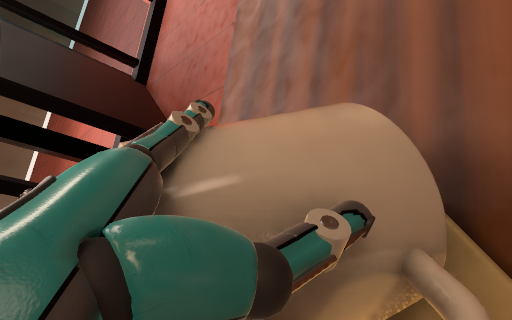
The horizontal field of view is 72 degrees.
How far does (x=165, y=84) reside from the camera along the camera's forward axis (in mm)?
1879

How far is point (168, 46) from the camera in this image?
202.5 cm

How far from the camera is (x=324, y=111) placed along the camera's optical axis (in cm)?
14.2

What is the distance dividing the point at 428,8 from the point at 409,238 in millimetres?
157

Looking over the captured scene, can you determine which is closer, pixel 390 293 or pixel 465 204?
pixel 390 293

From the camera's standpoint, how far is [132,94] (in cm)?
177.7

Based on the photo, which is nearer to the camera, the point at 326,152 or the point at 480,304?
the point at 480,304

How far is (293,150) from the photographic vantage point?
0.383 feet

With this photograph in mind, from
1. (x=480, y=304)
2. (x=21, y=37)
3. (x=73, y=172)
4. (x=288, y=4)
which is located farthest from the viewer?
(x=21, y=37)

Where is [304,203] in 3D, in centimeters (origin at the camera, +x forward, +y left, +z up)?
(10.6, -1.4, -1.3)

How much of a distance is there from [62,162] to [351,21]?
3763 mm

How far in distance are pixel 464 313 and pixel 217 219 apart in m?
0.068

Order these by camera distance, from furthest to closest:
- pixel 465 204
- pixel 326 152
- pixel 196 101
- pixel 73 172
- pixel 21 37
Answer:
pixel 21 37 > pixel 465 204 > pixel 196 101 > pixel 326 152 > pixel 73 172

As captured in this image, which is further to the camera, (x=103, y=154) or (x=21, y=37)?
(x=21, y=37)

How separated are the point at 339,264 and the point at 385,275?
0.020m

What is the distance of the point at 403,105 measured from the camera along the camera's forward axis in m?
0.204

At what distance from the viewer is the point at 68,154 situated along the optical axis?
1.790 m

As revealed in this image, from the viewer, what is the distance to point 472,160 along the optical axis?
0.548ft

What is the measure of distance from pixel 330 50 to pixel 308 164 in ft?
0.583

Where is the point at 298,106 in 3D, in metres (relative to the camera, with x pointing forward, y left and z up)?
(0.275, -0.033, 0.041)

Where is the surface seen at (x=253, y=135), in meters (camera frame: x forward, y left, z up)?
(0.122, 0.001, 0.008)

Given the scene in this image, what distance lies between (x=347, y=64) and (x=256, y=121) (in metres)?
0.140

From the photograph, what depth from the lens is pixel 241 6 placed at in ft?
1.321
